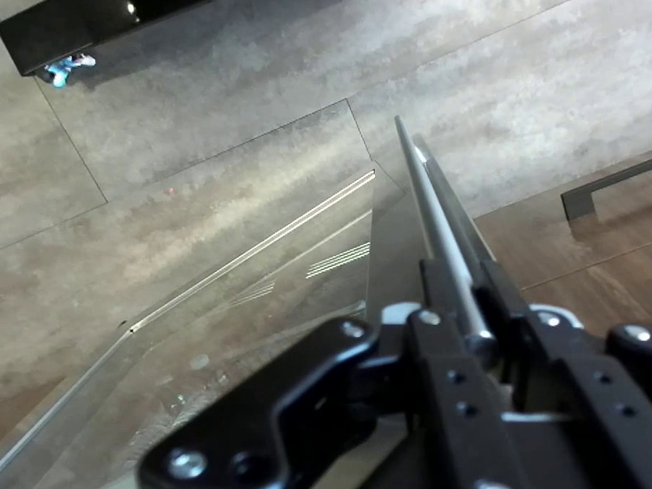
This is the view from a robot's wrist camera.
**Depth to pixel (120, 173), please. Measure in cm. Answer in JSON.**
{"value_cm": 95.0}

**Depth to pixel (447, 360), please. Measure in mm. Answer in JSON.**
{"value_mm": 104}

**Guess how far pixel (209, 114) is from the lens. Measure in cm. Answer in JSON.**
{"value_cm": 90.1}

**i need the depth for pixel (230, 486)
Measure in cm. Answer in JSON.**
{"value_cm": 8.4}

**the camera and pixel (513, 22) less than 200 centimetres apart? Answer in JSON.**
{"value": true}

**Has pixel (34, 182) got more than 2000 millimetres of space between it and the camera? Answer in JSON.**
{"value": false}

